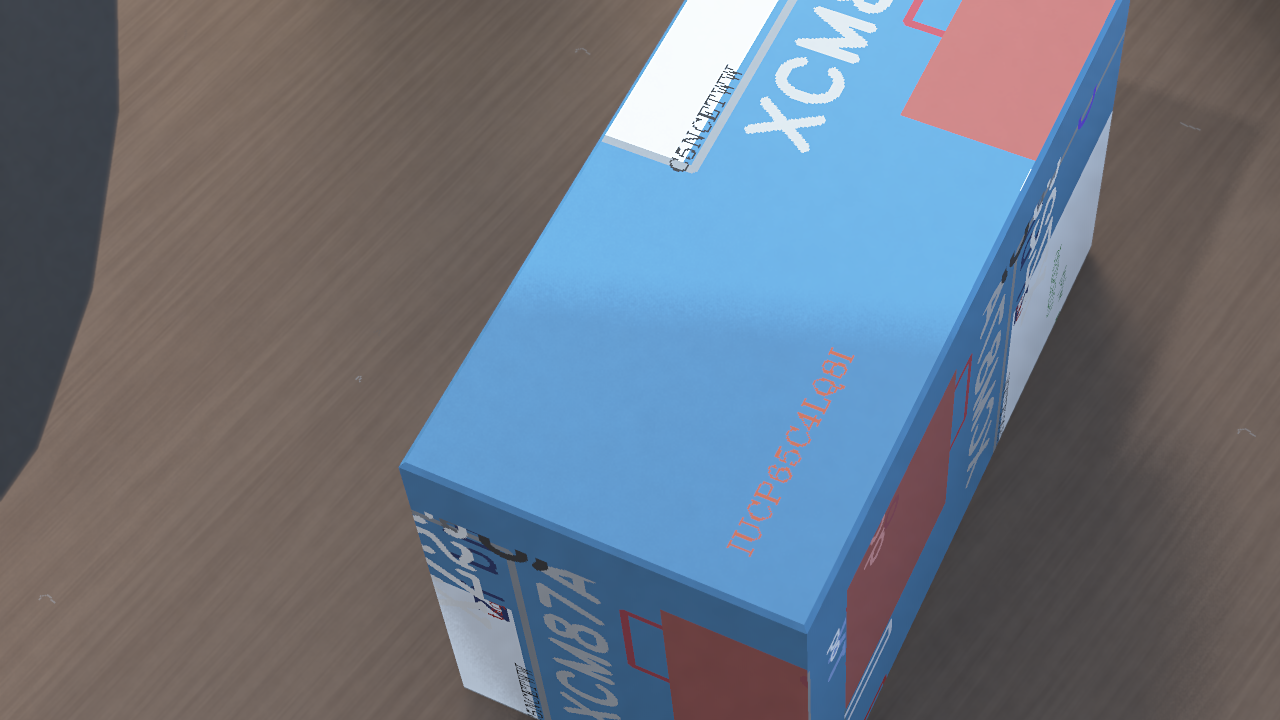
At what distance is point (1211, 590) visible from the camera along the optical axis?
41.9 cm

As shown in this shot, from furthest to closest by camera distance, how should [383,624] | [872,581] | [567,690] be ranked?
[383,624] → [567,690] → [872,581]

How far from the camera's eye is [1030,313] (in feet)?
1.37

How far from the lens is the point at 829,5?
39.3 cm

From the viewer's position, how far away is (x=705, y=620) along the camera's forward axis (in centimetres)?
34.7

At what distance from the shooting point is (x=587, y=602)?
36.1cm

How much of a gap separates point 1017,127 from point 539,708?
0.12m

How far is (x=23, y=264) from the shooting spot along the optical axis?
0.602 ft

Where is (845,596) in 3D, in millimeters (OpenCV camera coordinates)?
(30, 34, 351)

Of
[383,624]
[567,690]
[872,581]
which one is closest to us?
[872,581]

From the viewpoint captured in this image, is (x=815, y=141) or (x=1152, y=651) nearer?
(x=815, y=141)

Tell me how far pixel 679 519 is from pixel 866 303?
0.04m

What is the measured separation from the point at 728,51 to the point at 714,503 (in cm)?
8.2

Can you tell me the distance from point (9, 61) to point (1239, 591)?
11.40 inches

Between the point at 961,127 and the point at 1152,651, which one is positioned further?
the point at 1152,651

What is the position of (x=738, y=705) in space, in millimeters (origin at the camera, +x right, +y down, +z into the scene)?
(15, 52, 367)

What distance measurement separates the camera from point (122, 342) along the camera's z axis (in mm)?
461

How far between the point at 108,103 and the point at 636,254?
0.18 m

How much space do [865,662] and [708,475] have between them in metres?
0.06

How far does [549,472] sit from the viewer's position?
1.149 feet

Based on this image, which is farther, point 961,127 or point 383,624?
point 383,624

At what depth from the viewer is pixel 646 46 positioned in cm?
49.1

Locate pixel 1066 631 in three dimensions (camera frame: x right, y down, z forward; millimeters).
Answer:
(73, 46, 416)
